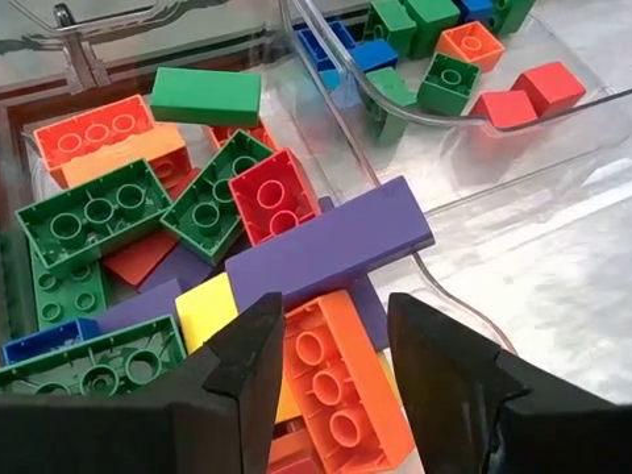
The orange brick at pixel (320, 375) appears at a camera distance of 160 mm.
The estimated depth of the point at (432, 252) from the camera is 258 mm.
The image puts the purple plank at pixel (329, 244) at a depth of 154 mm.
